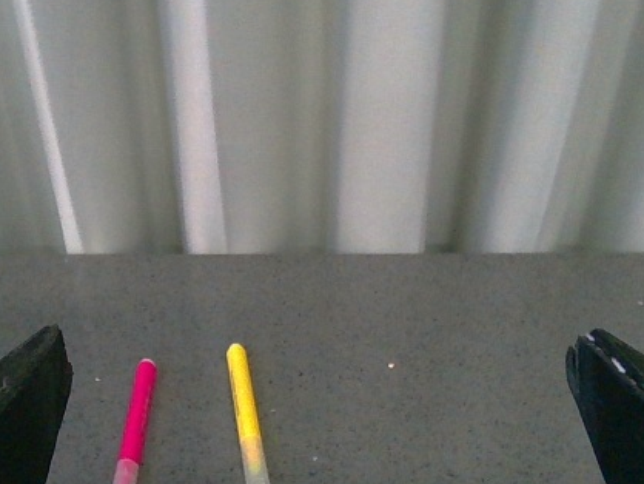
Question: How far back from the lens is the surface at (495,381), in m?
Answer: 0.51 m.

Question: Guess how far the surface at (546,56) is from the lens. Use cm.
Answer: 56 cm.

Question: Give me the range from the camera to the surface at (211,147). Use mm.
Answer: 584 mm.

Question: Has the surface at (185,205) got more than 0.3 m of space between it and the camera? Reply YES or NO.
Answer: YES.

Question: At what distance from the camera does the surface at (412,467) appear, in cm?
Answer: 43 cm.

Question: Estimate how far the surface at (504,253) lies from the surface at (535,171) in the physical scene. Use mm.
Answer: 99 mm.

